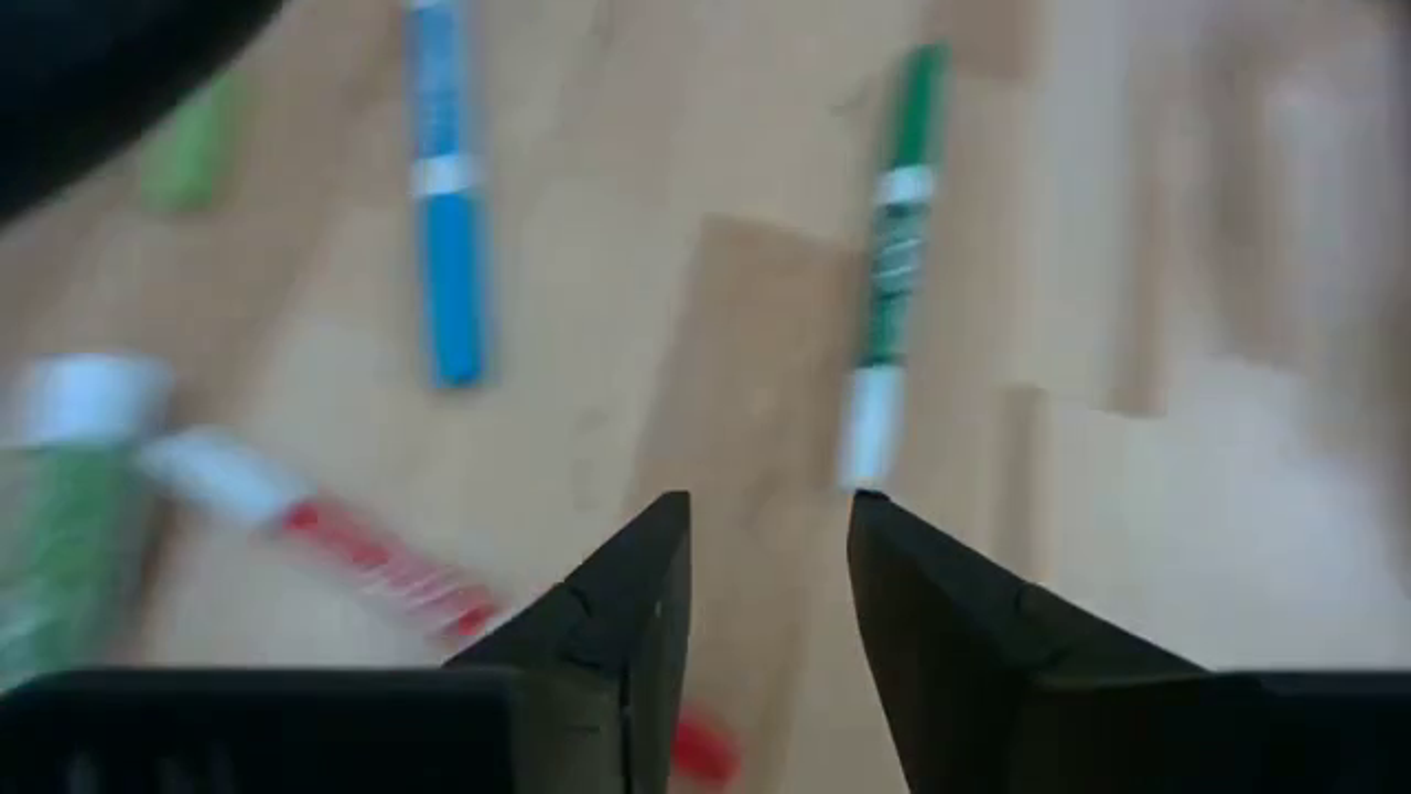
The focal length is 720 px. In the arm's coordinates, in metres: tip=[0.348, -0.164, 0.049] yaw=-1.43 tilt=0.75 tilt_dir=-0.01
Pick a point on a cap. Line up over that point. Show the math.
Cap: at (95, 395)
Spot straight below the gripper: (719, 583)
Error right in the image: about -0.128 m
Error up in the image: about 0.029 m
Image right, in the arm's axes = (cos(yaw), sin(yaw)) = (cos(-1.43), sin(-1.43)) = (0.140, -0.990)
Image up, in the arm's axes = (-sin(yaw), cos(yaw)) = (0.990, 0.140)
Move = error right * image right + error up * image up = -0.128 * (0.140, -0.990) + 0.029 * (0.990, 0.140) = (0.011, 0.131) m
Target = tip + move = (0.348, -0.164) + (0.011, 0.131) = (0.359, -0.033) m
Distance to move = sqrt(0.011^2 + 0.131^2) = 0.131 m
Lined up already (within 0.02 m)? 0.131 >= 0.02, so no
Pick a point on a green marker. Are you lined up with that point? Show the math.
Green marker: at (909, 179)
Spot straight below the gripper: (719, 583)
Error right in the image: about 0.049 m
Error up in the image: about 0.105 m
Image right, in the arm's axes = (cos(yaw), sin(yaw)) = (cos(-1.43), sin(-1.43)) = (0.140, -0.990)
Image up, in the arm's axes = (-sin(yaw), cos(yaw)) = (0.990, 0.140)
Move = error right * image right + error up * image up = 0.049 * (0.140, -0.990) + 0.105 * (0.990, 0.140) = (0.111, -0.034) m
Target = tip + move = (0.348, -0.164) + (0.111, -0.034) = (0.459, -0.198) m
Distance to move = sqrt(0.111^2 + (-0.034)^2) = 0.116 m
Lined up (within 0.02 m)? 0.116 >= 0.02, so no
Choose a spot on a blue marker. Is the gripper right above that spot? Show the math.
Blue marker: at (453, 219)
Spot straight below the gripper: (719, 583)
Error right in the image: about -0.067 m
Error up in the image: about 0.081 m
Image right, in the arm's axes = (cos(yaw), sin(yaw)) = (cos(-1.43), sin(-1.43)) = (0.140, -0.990)
Image up, in the arm's axes = (-sin(yaw), cos(yaw)) = (0.990, 0.140)
Move = error right * image right + error up * image up = -0.067 * (0.140, -0.990) + 0.081 * (0.990, 0.140) = (0.071, 0.078) m
Target = tip + move = (0.348, -0.164) + (0.071, 0.078) = (0.419, -0.086) m
Distance to move = sqrt(0.071^2 + 0.078^2) = 0.105 m
Lined up (within 0.02 m)? 0.105 >= 0.02, so no
